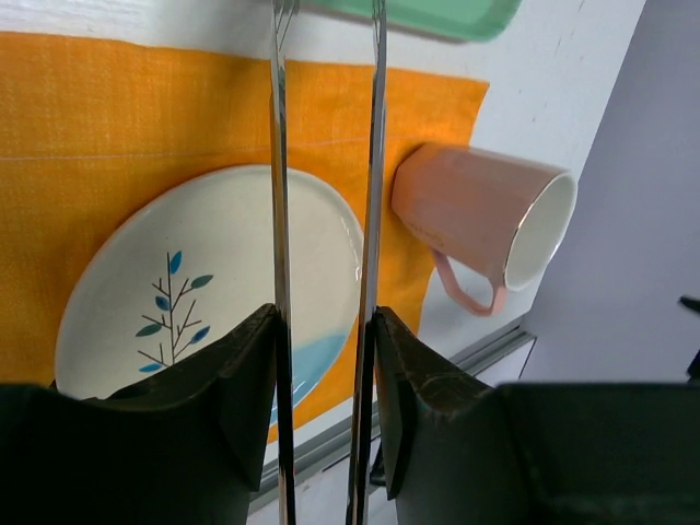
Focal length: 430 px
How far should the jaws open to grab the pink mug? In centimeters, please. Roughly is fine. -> 12 centimeters
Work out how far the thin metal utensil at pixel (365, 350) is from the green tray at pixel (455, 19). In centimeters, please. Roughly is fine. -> 26 centimeters
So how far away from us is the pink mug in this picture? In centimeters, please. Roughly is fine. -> 26 centimeters
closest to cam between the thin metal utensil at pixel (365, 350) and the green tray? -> The thin metal utensil
